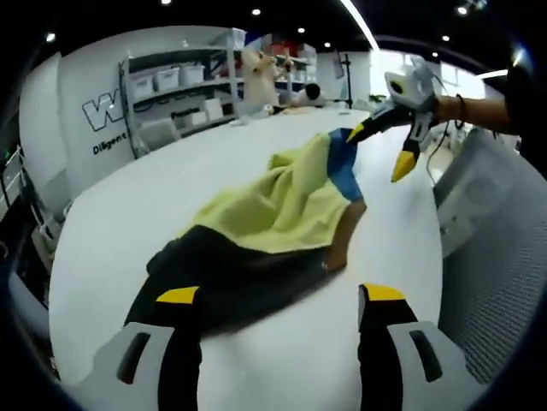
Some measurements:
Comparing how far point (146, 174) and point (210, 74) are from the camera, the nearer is point (146, 174).
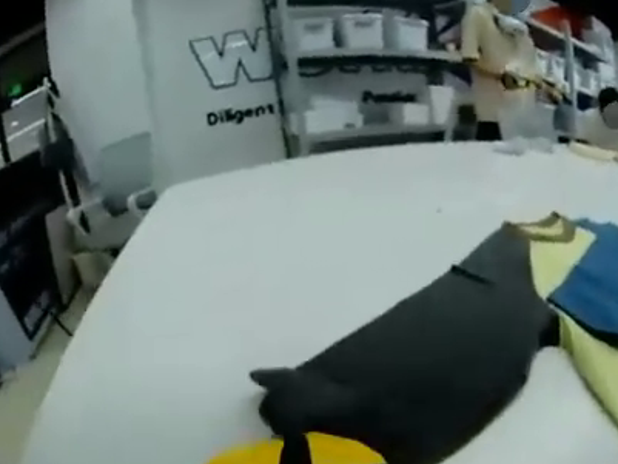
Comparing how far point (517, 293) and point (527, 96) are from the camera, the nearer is point (517, 293).
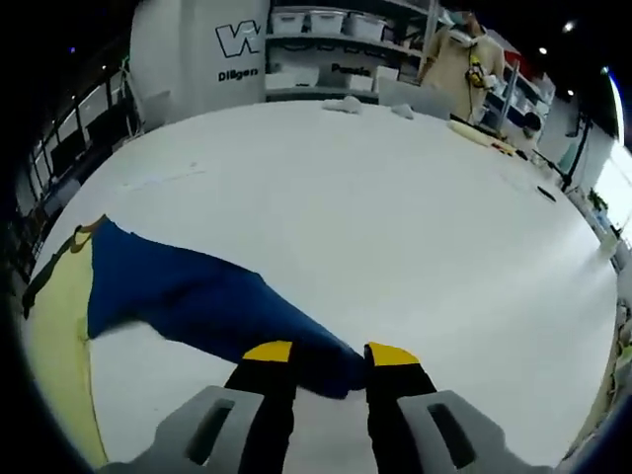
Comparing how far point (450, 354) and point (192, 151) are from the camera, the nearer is point (450, 354).
